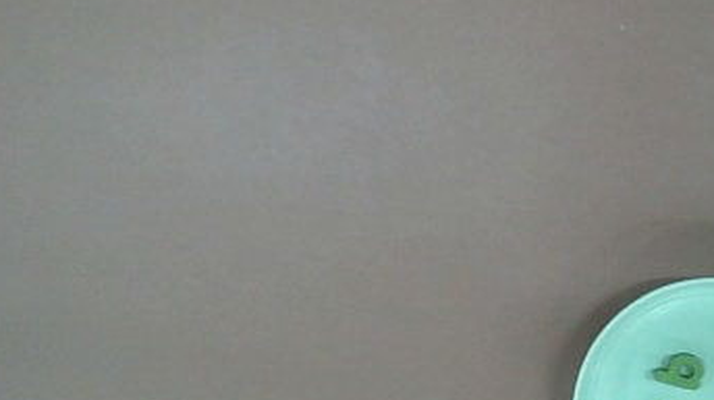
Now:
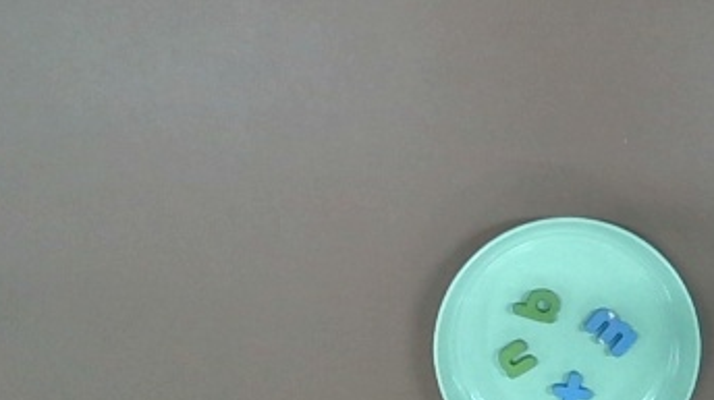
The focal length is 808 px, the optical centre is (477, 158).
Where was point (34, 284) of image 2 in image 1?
[167, 358]
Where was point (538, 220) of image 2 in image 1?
[678, 282]
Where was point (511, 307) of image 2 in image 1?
[652, 373]
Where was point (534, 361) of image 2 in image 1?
out of view
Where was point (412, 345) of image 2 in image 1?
out of view
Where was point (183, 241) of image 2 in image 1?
[311, 311]
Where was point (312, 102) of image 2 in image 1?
[436, 165]
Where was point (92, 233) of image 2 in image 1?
[222, 305]
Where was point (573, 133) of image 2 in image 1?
[709, 187]
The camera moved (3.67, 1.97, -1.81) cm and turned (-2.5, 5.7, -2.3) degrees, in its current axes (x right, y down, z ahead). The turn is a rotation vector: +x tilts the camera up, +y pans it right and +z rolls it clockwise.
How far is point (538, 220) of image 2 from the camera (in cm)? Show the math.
Same point in image 1: (678, 282)
Lens distortion: small
Without the rotation = (678, 282) rotated by (2.5, -5.7, 2.3) degrees = (589, 250)
Disparity in x = 589 - 538 = 51 px
Pixels from centre = 589 - 477 = 112 px
Depth = (focal length * move right - pixels from centre * move ahead) / disparity = (808 * 3.67 - 112 * (-1.81)) / 51 = (2965.36 - (-202.72)) / 51 = 3168.08 / 51 = 62.1 cm
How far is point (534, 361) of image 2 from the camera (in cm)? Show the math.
Same point in image 1: out of view, so can't triangulate
Depth: about 62.4 cm
